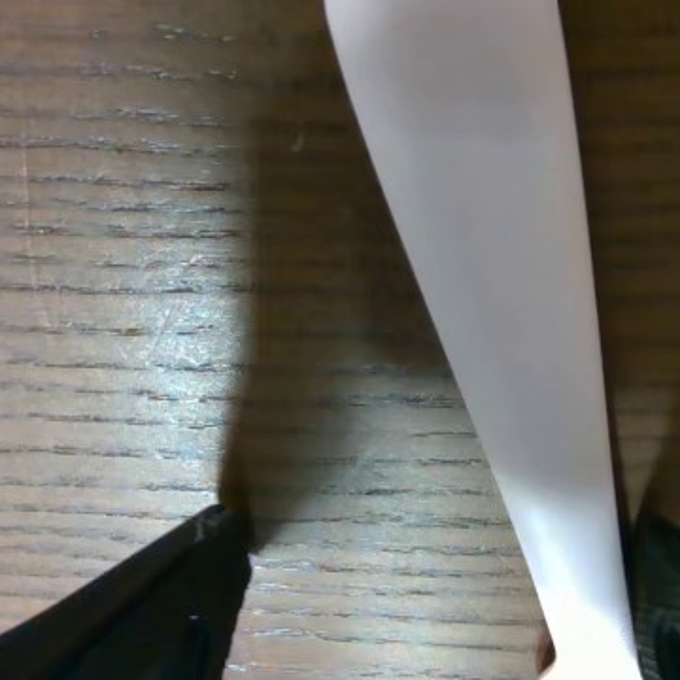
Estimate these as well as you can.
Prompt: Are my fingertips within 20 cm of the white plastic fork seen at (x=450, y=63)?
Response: yes

